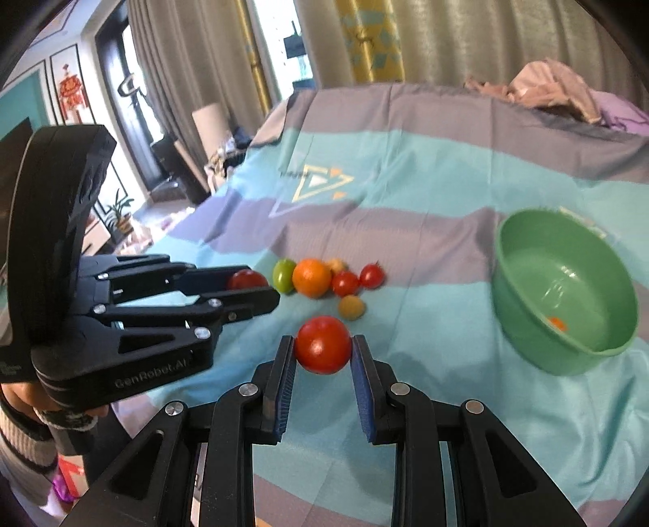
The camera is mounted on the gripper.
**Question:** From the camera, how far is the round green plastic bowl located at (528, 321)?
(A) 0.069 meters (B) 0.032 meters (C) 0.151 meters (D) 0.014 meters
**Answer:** C

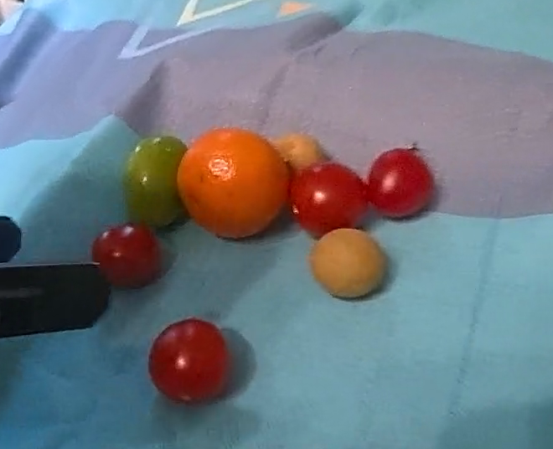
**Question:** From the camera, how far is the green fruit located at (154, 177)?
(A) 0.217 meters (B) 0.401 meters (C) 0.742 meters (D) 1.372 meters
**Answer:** A

